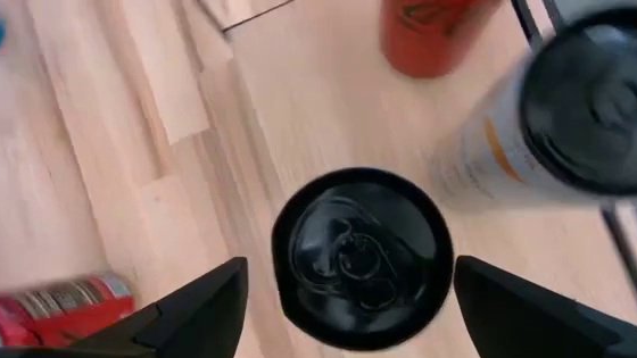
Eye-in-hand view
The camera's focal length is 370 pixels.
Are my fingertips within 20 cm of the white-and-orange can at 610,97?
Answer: yes
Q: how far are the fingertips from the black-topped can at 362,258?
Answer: about 0.9 cm
